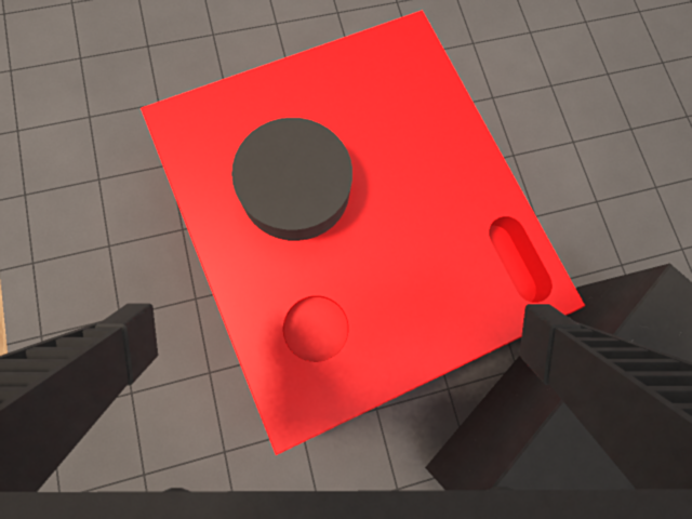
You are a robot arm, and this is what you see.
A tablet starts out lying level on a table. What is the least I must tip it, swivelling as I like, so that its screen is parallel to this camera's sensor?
~13 deg.
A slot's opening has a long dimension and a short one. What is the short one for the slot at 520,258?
~2 cm.
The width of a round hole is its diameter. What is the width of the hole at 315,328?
~3 cm.
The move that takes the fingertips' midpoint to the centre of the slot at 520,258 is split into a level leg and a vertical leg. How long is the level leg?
~9 cm.
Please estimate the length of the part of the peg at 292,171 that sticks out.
~2 cm.
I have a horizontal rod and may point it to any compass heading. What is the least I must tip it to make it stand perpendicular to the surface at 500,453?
~0 deg.
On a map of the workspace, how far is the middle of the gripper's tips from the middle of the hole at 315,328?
~1 cm.
